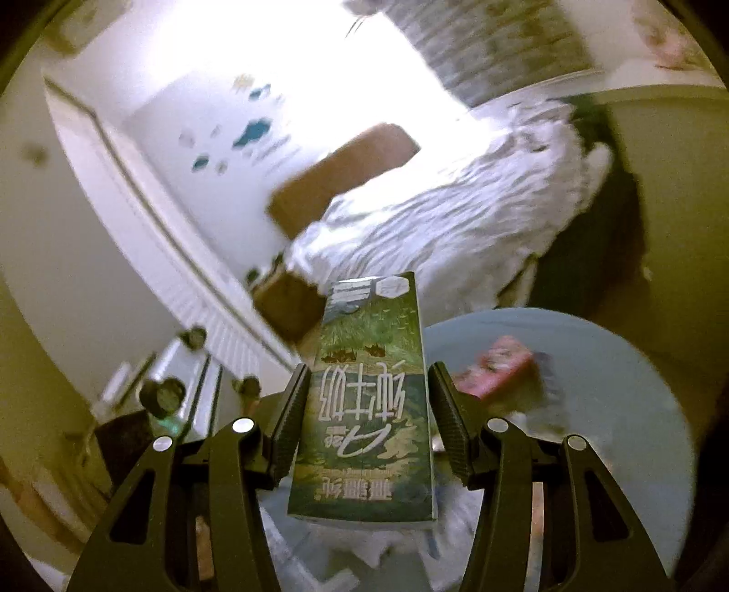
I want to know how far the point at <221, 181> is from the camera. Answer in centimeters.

It's 213.0 cm away.

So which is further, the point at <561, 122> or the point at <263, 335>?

The point at <263, 335> lies farther out.

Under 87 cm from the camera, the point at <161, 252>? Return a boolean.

False

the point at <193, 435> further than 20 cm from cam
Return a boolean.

True

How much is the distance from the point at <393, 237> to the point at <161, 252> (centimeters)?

The distance is about 113.6 cm.

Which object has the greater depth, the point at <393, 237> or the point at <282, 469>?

The point at <393, 237>, it's more distant.

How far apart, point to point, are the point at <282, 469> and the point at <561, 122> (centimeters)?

They're about 147.2 cm apart.

